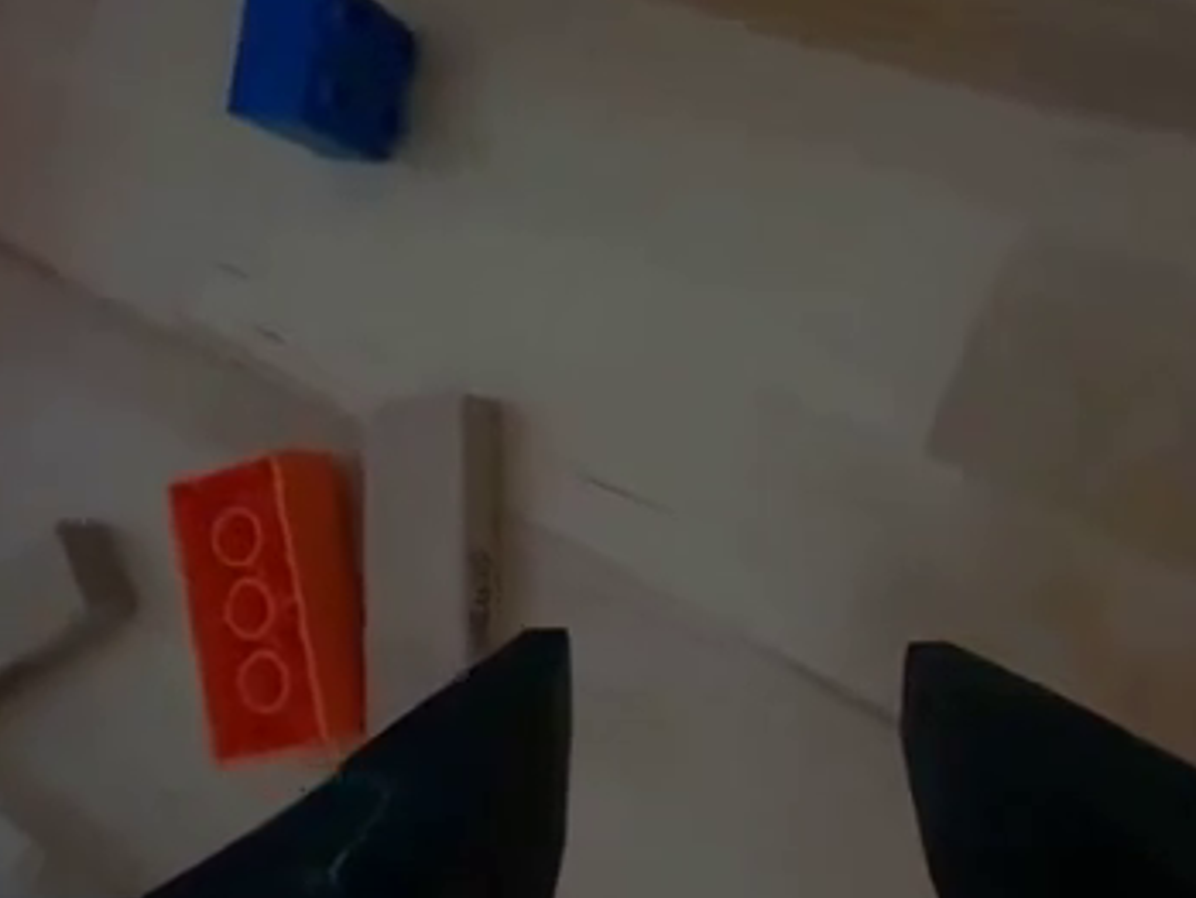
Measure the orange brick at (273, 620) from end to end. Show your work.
Real size ~ 6.3 cm
Edge pixels: (256, 456), (288, 753)
Size in the image = sqrt((288 - 256)**2 + (753 - 456)**2) = 299 px
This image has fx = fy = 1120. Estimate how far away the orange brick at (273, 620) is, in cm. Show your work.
Depth = focal length * real size / size in the image = 1120 * 6.3 / 299 = 23.6 cm
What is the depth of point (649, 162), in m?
0.232
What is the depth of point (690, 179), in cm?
22.8
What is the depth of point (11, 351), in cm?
29.8
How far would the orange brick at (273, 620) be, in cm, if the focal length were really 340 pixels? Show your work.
Depth = focal length * real size / size in the image = 340 * 6.3 / 299 = 7.2 cm
